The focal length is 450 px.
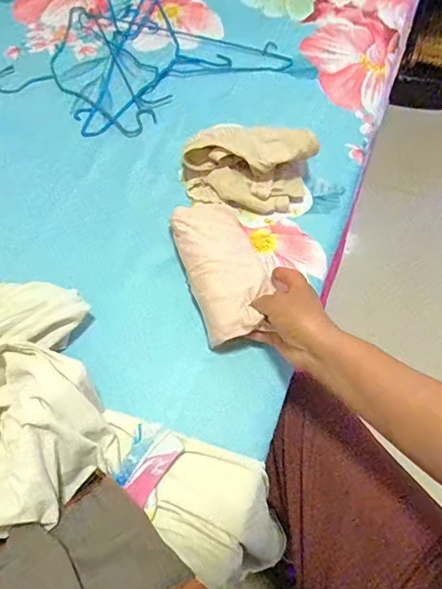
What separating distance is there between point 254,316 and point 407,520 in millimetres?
245

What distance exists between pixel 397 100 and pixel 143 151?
1.17 m

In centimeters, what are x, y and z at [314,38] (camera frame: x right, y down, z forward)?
(16.9, -46.0, 80.4)

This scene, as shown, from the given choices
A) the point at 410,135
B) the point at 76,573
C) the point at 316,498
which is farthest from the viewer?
the point at 410,135

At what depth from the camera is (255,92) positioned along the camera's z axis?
723mm

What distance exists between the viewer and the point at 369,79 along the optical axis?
73.4 cm

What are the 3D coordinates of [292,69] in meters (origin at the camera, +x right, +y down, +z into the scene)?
(0.120, -0.379, 0.752)

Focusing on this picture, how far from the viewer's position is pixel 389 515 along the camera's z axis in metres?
0.44

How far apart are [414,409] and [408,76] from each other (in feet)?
4.51

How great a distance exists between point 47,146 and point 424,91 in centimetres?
125.1

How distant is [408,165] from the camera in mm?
1579

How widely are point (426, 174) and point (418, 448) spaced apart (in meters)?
1.43

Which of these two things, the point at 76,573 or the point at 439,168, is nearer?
the point at 76,573

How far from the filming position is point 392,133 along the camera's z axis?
1.54m

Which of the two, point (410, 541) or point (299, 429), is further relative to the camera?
point (299, 429)

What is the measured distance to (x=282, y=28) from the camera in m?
0.81

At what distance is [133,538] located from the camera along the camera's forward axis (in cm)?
38.5

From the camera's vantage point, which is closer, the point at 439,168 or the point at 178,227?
the point at 178,227

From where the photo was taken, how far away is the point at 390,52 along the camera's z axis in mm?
797

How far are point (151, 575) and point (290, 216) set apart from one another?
432mm

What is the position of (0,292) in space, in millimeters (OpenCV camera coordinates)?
(-248, -2, 503)

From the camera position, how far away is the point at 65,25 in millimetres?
814

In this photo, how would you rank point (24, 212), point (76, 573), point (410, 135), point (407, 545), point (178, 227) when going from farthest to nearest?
point (410, 135) → point (24, 212) → point (178, 227) → point (407, 545) → point (76, 573)
